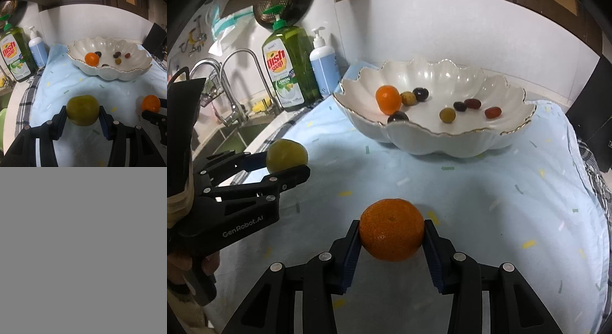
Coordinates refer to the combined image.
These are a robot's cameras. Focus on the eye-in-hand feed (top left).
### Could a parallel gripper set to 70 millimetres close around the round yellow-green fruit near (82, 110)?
yep

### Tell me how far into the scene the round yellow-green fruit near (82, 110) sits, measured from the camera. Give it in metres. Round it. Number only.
0.09

